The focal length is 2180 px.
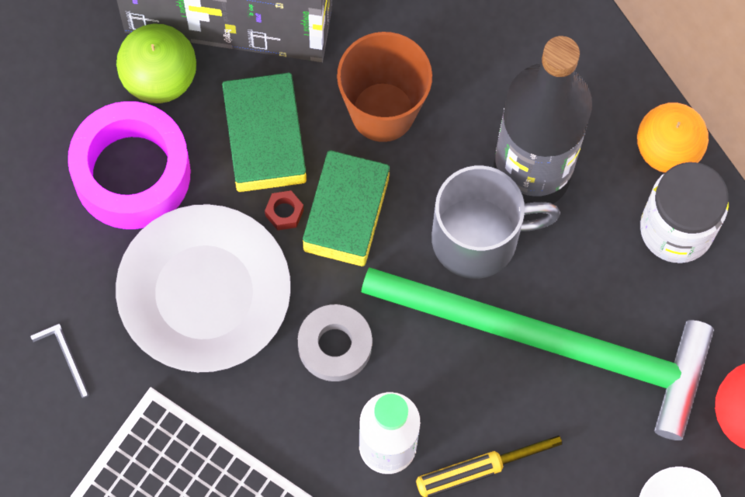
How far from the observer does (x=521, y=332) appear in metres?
2.032

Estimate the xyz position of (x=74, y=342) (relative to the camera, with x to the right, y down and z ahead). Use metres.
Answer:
(-0.281, 0.088, 2.049)

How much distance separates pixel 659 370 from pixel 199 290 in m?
0.438

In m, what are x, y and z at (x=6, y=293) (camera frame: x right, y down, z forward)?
(-0.346, 0.042, 2.062)

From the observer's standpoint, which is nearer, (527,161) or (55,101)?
(527,161)

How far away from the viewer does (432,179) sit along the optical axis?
82.71 inches

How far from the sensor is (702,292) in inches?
81.52

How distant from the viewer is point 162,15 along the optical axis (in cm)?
208.5

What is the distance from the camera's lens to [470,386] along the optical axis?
2041 millimetres

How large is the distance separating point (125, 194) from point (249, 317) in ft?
0.569

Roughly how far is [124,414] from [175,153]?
24.9 cm

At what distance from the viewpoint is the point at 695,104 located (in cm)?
273.9

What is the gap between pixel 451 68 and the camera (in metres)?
2.135

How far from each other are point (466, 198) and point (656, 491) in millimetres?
331

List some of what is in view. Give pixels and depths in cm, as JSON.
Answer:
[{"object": "bottle", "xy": [545, 123], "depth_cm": 189.8}]

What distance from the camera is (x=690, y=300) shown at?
206.8 cm
